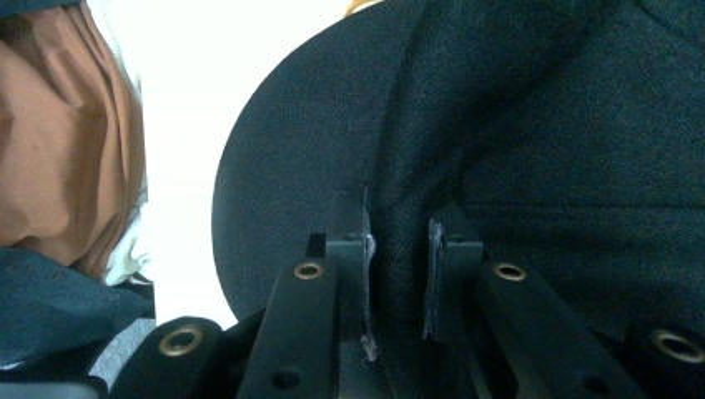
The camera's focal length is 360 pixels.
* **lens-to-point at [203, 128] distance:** 37.3cm.
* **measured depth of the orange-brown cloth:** 35.0cm.
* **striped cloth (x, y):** Not in frame.
